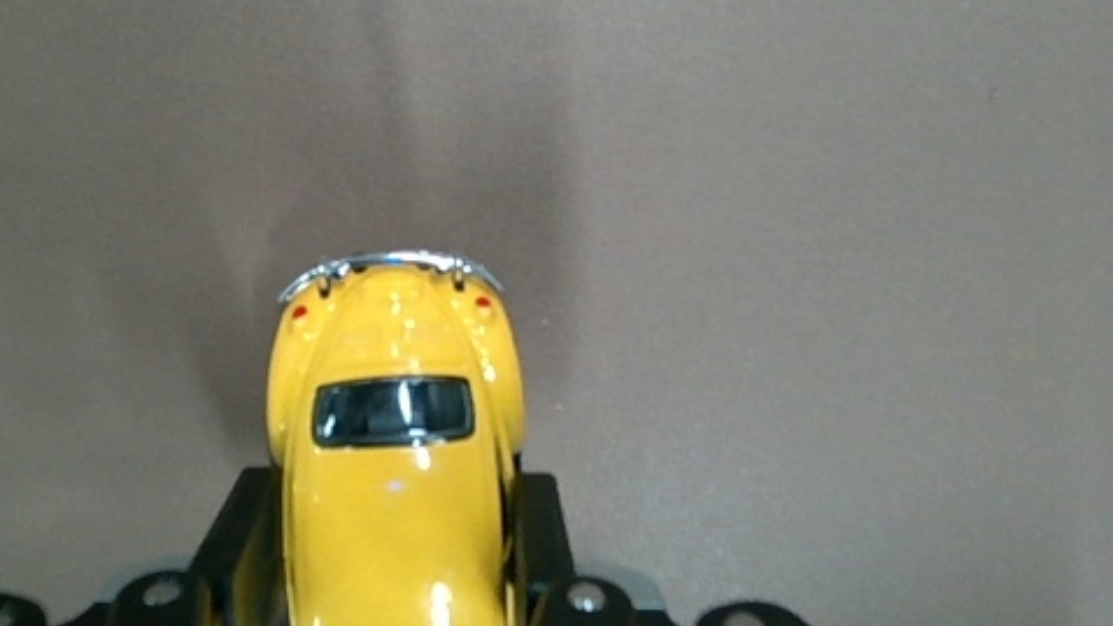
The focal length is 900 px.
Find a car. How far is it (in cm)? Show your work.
Pixel: (397, 380)
Endpoints: (282, 500), (508, 500)
Apparent span = 508 - 282 = 226 px
Actual span ~ 3.6 cm
Depth = focal length * actual span / apparent span = 900 * 3.6 / 226 = 14.3 cm
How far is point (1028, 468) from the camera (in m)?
0.18
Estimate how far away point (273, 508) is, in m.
0.15
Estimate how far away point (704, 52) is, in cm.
17.4
